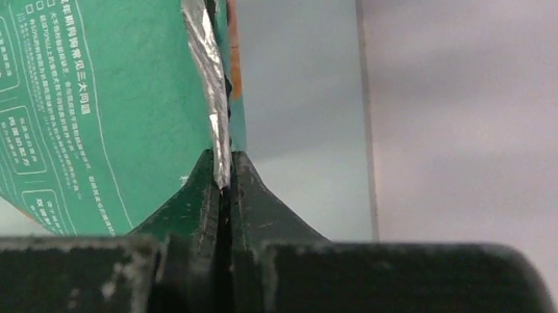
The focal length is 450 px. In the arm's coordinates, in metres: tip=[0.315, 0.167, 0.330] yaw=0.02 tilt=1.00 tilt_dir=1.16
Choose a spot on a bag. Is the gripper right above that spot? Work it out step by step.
Bag: pixel (85, 63)
Spot straight below the gripper: (39, 122)
Error right in the picture ~ -0.032 m (measured parallel to the ground, though from here the point appears right of the landing spot)
Error up in the picture ~ 0.035 m
Picture right, in the arm's axes = (cos(yaw), sin(yaw)) = (cos(0.02), sin(0.02)) = (1.000, 0.020)
Picture up, in the arm's axes = (-sin(yaw), cos(yaw)) = (-0.020, 1.000)
Move = error right * picture right + error up * picture up = -0.032 * (1.000, 0.020) + 0.035 * (-0.020, 1.000) = (-0.033, 0.034) m
Target = tip + move = (0.315, 0.167) + (-0.033, 0.034) = (0.282, 0.201) m
Length of the move = sqrt((-0.033)**2 + 0.034**2) = 0.047 m
Lined up (within 0.02 m)? 0.047 >= 0.02, so no
